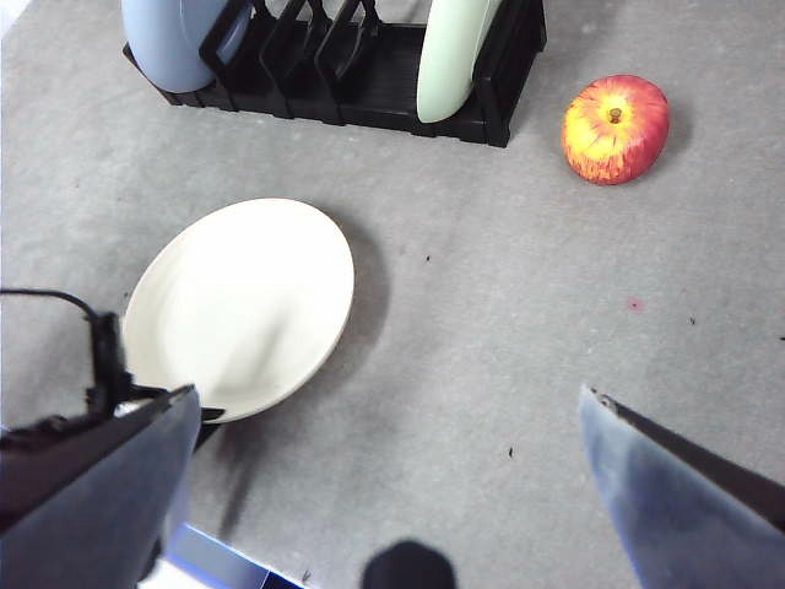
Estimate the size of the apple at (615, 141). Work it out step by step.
Real size ≈ 7.4 cm
Edges: (615, 75), (615, 184)
Size in the image = 184 − 75 = 109 px
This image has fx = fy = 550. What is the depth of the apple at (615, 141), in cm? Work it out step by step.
Distance from the camera = focal length × real size ÷ size in the image = 550 × 7.4 ÷ 109 = 37.3 cm
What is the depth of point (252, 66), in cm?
58.6
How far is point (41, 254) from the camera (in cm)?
59.6
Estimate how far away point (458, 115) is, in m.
0.463
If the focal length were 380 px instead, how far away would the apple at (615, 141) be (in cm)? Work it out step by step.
Distance from the camera = focal length × real size ÷ size in the image = 380 × 7.4 ÷ 109 = 25.8 cm
